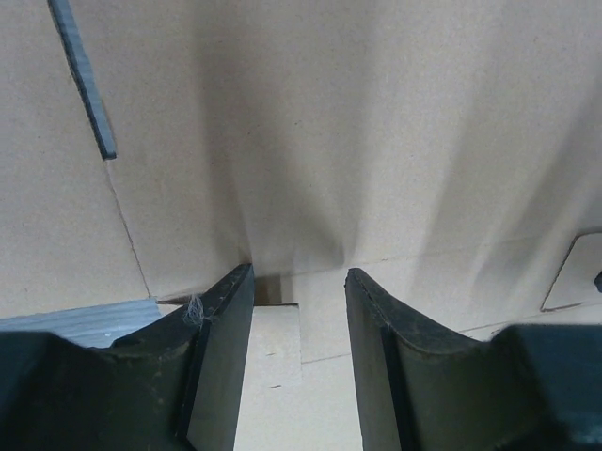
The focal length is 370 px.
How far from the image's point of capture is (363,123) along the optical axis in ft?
0.411

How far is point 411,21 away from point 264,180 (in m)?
0.068

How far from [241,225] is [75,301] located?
7.1 centimetres

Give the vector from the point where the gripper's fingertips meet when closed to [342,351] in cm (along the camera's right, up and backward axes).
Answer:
(2.4, -4.9, -4.5)

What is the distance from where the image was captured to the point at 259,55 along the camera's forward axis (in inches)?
4.20

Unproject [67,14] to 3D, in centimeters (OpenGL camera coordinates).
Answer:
(-5.9, 5.4, -9.2)

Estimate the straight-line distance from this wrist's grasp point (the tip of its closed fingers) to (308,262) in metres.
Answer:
0.007

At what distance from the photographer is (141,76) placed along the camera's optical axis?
0.103m

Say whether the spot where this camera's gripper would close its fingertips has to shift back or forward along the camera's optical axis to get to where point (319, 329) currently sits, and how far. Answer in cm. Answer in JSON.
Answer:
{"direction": "forward", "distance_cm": 3.0}

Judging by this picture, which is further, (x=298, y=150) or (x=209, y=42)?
(x=298, y=150)

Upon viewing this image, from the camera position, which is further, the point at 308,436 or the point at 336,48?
the point at 308,436

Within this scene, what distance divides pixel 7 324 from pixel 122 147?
9.0 cm

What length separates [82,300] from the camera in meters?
0.142

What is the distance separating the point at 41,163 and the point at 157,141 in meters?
0.035

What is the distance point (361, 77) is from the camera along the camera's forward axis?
11.6cm

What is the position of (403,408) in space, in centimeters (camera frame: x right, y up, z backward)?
(1.8, -3.2, -6.4)

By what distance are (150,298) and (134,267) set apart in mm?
17

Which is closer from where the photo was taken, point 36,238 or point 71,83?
point 71,83

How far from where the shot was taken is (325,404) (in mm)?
219

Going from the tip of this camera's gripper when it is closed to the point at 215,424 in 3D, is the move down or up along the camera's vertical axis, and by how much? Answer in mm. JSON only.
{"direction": "down", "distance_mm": 30}

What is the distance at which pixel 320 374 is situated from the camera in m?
0.202

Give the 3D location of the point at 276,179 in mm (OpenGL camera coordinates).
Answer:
(-9, 17, -130)

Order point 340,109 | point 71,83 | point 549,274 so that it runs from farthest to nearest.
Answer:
point 549,274 > point 340,109 > point 71,83

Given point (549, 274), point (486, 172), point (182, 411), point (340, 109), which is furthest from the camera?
point (549, 274)

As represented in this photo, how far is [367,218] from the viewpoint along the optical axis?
148mm

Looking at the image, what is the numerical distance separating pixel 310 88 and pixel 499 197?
96 mm

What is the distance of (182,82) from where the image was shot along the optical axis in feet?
0.349
